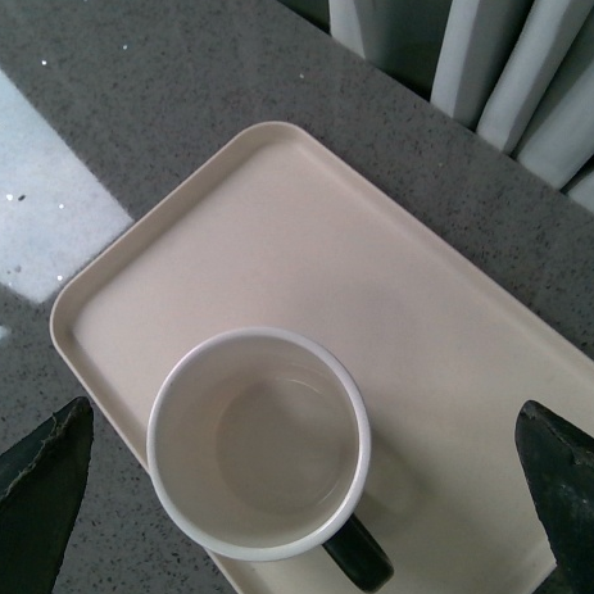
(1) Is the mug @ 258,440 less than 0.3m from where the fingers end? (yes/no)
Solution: yes
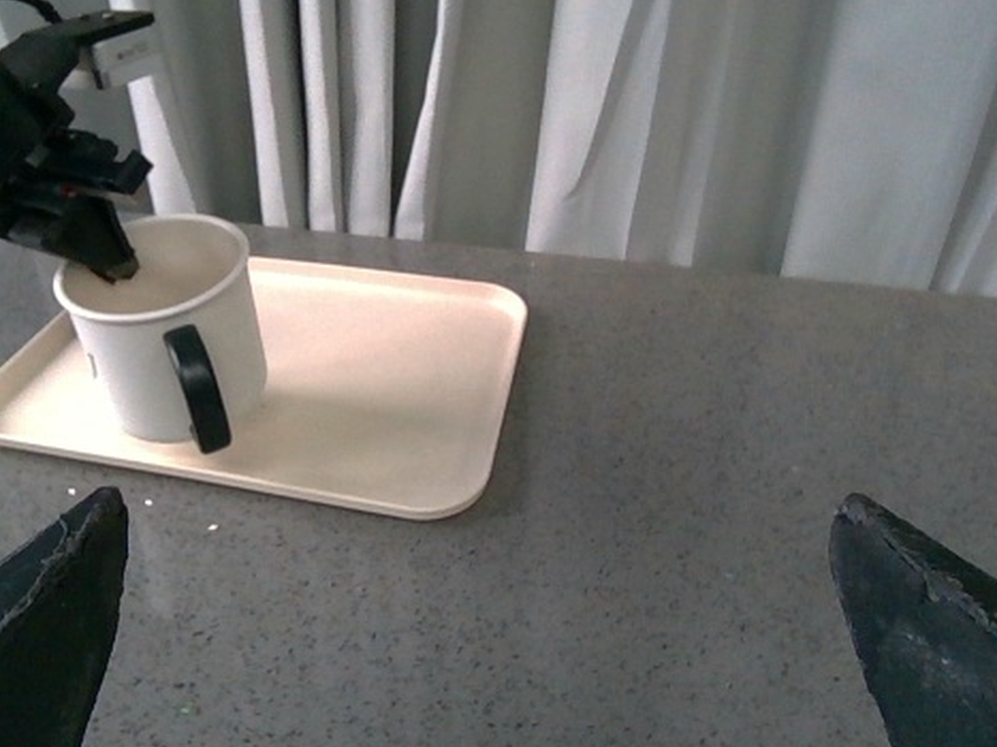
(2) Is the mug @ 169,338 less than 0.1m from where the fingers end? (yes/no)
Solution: no
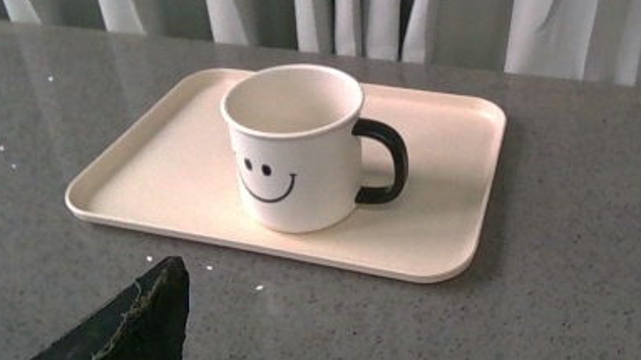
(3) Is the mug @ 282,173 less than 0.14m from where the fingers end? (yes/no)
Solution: no
